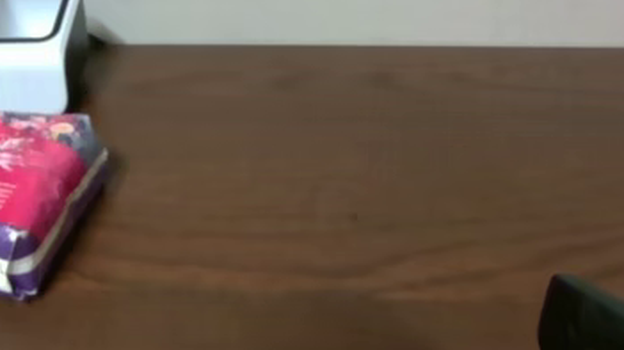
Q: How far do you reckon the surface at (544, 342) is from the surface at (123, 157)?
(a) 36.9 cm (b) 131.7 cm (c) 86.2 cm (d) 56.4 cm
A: a
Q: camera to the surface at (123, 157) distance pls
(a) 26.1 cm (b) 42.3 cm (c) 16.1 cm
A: b
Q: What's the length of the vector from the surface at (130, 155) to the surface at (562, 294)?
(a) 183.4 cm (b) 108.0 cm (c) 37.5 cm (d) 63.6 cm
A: c
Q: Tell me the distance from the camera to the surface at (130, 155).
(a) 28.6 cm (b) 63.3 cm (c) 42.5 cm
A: c
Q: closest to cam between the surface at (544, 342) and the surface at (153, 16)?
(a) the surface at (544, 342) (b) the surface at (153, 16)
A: a
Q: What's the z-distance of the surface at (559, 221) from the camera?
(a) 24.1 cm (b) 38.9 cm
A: b
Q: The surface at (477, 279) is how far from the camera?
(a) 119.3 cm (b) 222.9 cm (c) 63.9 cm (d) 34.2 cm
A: d
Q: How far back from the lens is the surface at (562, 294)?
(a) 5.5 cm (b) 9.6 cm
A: b
